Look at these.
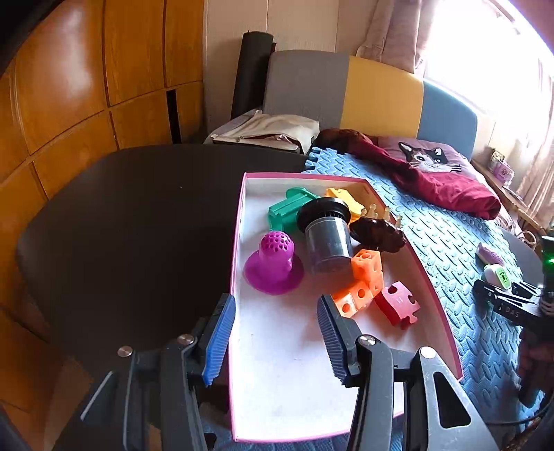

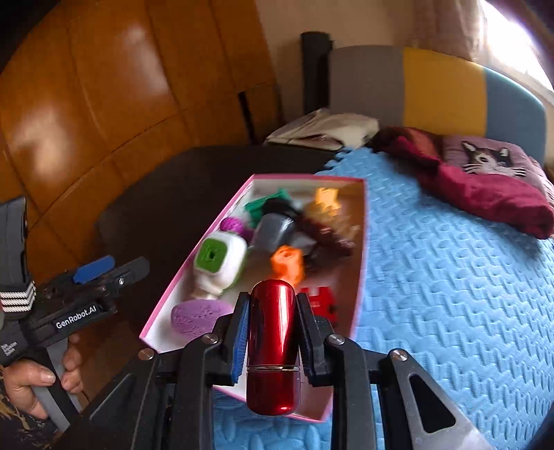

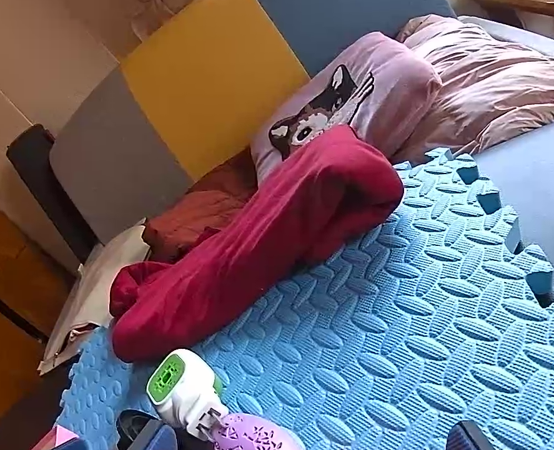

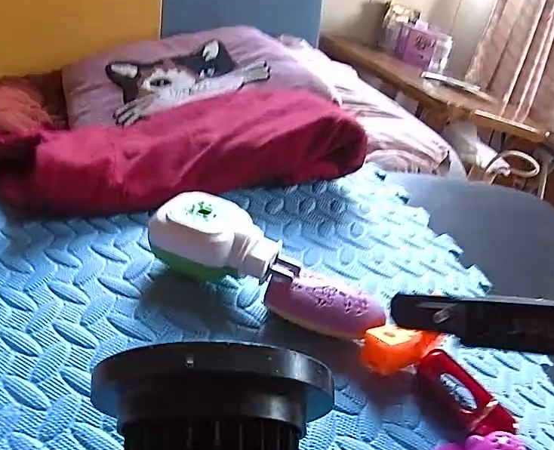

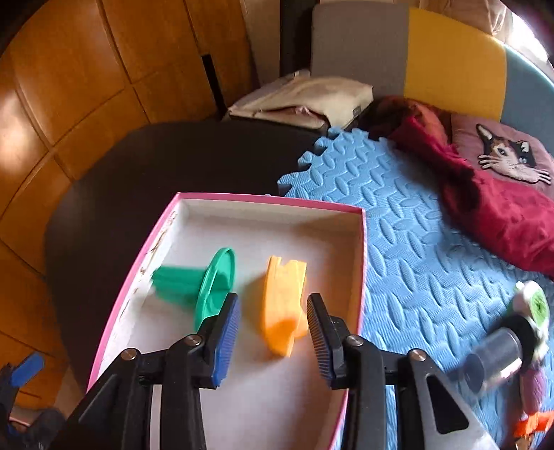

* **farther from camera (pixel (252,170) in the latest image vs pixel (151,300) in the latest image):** Pixel (252,170) in the latest image
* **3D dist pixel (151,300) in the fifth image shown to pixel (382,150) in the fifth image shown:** 33.4cm
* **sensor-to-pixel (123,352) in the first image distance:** 6.2cm
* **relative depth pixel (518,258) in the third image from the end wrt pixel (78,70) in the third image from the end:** -86.2cm
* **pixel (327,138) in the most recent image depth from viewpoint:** 30.5cm
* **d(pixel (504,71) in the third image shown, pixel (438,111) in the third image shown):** 10.7cm
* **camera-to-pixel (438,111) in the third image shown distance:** 44.0cm
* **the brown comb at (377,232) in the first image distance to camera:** 18.9cm
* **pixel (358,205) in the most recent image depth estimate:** 21.2cm
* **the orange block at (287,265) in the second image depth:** 18.9cm
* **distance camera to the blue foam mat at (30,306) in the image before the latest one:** 23.8cm
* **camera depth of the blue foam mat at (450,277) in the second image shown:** 17.6cm
